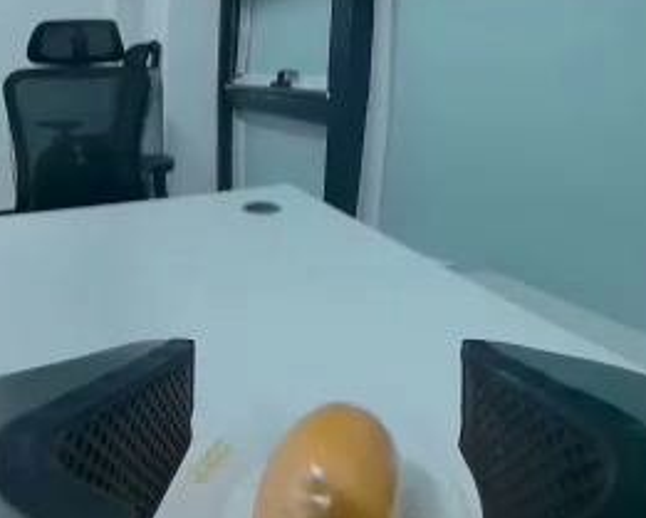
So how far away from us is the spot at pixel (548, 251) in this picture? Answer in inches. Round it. Roughly 29 in from the viewpoint.
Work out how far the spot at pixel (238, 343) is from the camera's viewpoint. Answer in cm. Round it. Roughly 34 cm.
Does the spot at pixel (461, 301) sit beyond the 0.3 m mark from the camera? Yes
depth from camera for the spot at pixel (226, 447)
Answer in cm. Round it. About 24 cm from the camera.
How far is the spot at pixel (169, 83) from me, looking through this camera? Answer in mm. The spot at pixel (169, 83) sits about 1507 mm away.
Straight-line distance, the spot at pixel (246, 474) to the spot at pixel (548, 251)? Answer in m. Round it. 0.76 m
